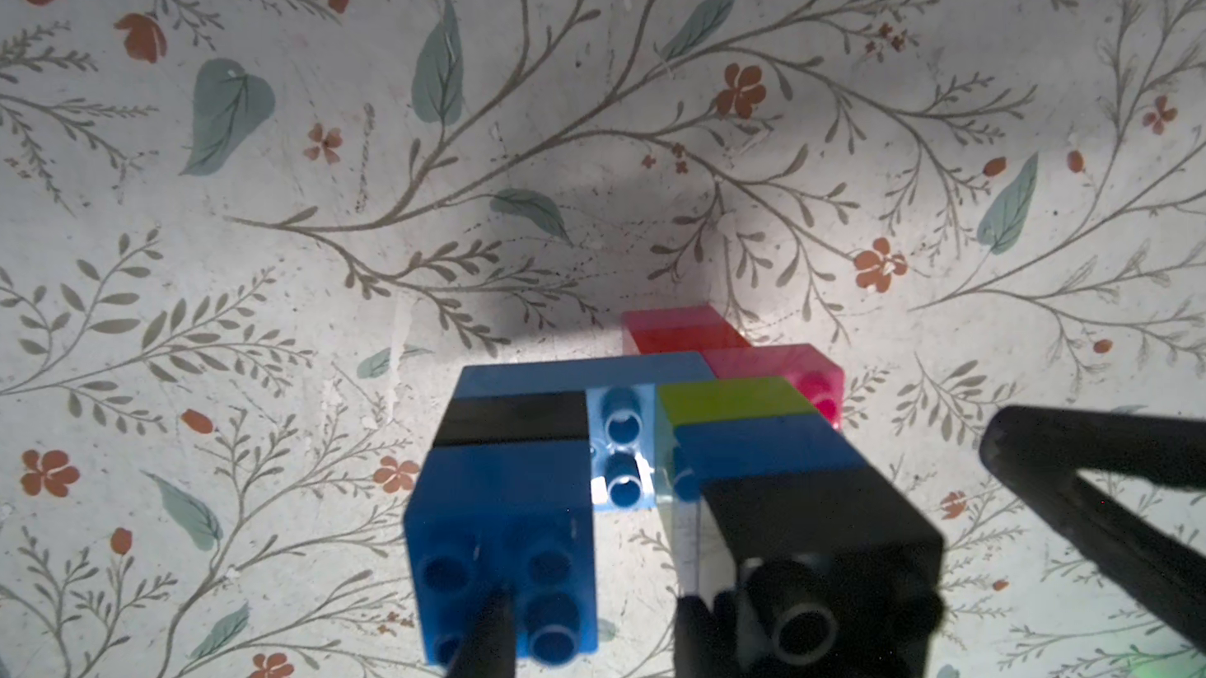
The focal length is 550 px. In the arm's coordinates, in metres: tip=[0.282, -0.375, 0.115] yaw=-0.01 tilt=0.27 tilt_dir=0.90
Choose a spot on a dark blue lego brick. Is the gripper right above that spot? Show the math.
Dark blue lego brick: pixel (500, 501)
Going straight down, the gripper lands at: (608, 624)
Gap right in the image ≈ -0.017 m
Gap up in the image ≈ 0.023 m
Image right, in the arm's axes = (cos(yaw), sin(yaw)) = (cos(-0.01), sin(-0.01)) = (1.000, -0.010)
Image up, in the arm's axes = (-sin(yaw), cos(yaw)) = (0.010, 1.000)
Move = gap right × image right + gap up × image up = -0.017 × (1.000, -0.010) + 0.023 × (0.010, 1.000) = (-0.017, 0.023) m
Target = tip + move = (0.282, -0.375) + (-0.017, 0.023) = (0.265, -0.352) m
Length of the move = √((-0.017)² + 0.023²) = 0.029 m
Lined up (within 0.02 m)? 0.029 ≥ 0.02, so no
